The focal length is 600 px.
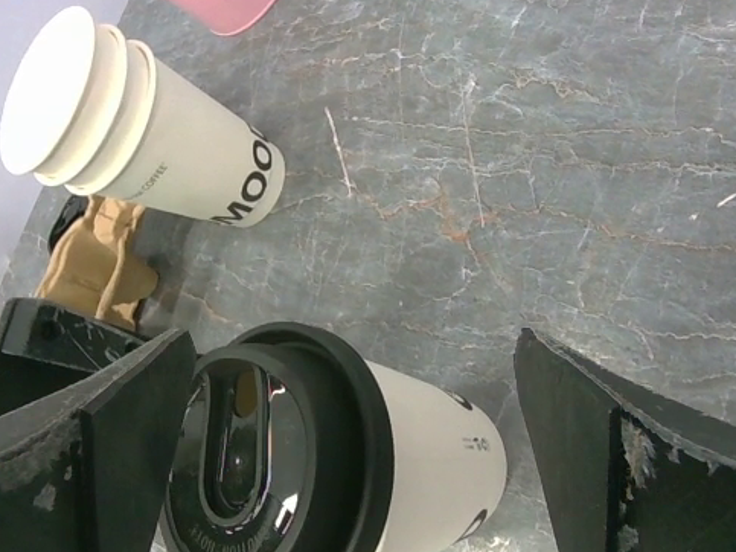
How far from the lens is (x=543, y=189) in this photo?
0.904ft

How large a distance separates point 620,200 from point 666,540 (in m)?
0.198

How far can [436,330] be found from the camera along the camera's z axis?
0.959ft

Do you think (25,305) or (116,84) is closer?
(25,305)

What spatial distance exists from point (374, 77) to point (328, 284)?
0.421ft

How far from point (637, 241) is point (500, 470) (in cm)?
11.0

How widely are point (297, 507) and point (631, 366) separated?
0.147m

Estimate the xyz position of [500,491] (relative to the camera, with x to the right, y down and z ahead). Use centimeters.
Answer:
(5.6, 9.1, 25.3)

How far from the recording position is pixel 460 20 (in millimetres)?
327

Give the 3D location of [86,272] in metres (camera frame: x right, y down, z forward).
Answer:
(-0.219, -0.003, 0.459)

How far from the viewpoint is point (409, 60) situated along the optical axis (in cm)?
34.3

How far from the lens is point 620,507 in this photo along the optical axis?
0.093 meters

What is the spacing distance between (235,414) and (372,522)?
52mm

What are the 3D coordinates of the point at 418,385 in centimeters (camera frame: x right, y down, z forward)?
(1.9, 4.1, 22.6)

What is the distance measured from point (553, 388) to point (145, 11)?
0.575 metres

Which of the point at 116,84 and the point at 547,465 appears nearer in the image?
the point at 547,465

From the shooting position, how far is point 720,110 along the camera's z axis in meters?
0.237

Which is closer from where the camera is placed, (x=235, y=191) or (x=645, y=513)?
(x=645, y=513)

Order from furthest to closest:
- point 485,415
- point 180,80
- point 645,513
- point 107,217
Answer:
1. point 107,217
2. point 180,80
3. point 485,415
4. point 645,513

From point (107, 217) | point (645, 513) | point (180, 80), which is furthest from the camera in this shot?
point (107, 217)

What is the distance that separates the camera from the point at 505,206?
0.285m

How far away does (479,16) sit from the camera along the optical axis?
0.320 meters

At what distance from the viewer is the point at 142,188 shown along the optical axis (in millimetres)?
315
